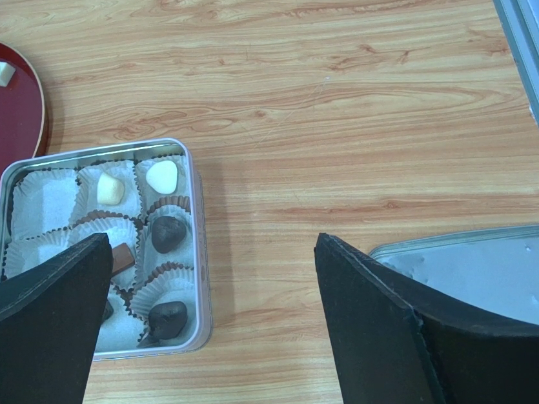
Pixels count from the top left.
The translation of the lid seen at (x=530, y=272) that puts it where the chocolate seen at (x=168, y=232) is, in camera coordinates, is 305mm to the left, 31mm up and 34mm forward.
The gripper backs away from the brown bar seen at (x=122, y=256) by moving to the right.
